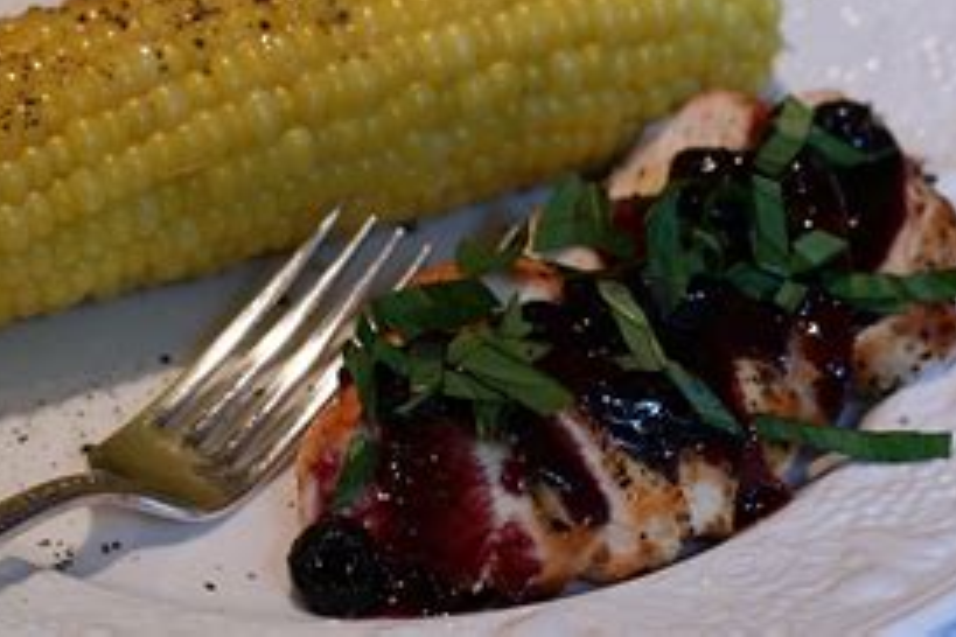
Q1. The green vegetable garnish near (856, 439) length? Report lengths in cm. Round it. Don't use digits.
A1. three centimetres

